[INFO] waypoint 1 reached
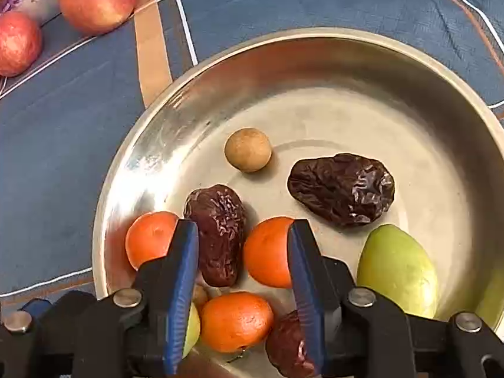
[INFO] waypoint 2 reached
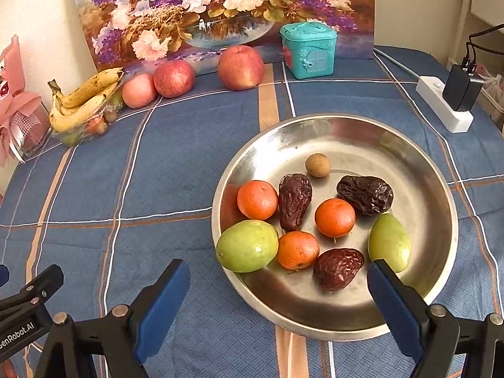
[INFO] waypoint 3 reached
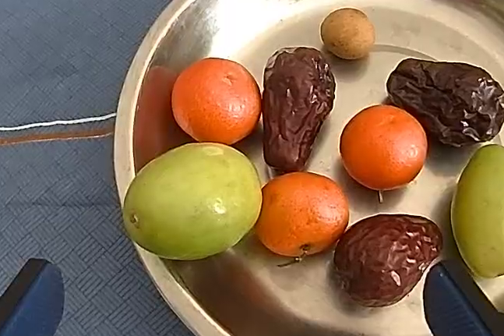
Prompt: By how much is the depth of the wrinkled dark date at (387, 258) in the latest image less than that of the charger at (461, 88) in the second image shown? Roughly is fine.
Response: 67 mm

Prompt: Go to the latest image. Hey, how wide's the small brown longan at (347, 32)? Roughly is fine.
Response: about 27 mm

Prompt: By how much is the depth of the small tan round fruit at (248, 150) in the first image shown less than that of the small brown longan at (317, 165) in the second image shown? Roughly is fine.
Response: 35 mm

